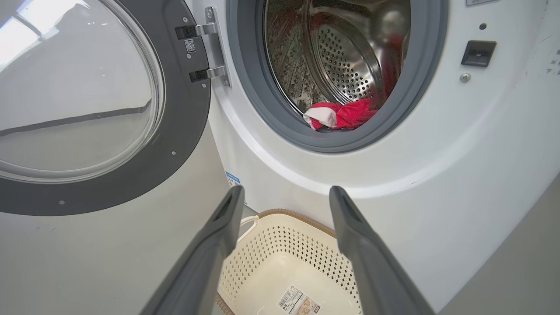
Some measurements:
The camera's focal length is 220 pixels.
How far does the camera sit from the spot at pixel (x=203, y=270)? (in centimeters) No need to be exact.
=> Close to 7 cm.
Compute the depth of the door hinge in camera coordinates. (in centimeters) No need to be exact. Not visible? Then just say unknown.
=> The camera is 42 cm from the door hinge.
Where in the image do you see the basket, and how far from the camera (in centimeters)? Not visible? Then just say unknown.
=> (x=280, y=245), 56 cm
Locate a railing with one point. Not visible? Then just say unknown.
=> unknown
